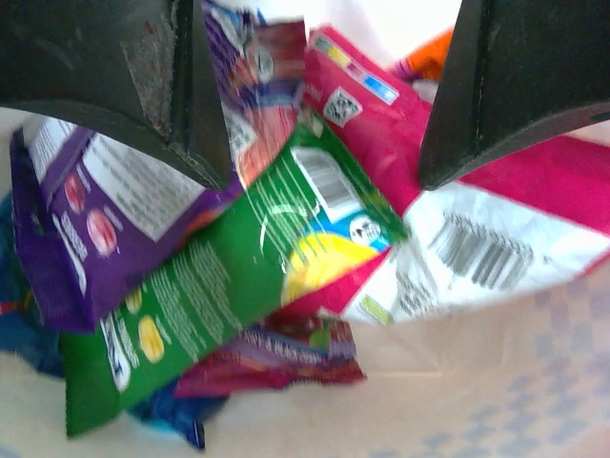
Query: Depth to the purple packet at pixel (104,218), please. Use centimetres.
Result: ~15 cm
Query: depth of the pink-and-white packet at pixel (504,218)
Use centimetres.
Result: ~13 cm
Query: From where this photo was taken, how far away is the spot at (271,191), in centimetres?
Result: ~15 cm
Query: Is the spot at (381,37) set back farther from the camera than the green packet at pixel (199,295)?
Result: yes
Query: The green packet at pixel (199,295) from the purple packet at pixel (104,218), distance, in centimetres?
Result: ~5 cm
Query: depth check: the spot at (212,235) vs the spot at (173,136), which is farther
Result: the spot at (212,235)
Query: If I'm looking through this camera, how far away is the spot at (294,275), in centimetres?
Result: ~15 cm
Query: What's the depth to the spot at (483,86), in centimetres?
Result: ~9 cm
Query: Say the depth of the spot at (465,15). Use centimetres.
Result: ~10 cm
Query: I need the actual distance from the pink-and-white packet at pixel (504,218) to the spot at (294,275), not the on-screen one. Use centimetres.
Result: ~8 cm
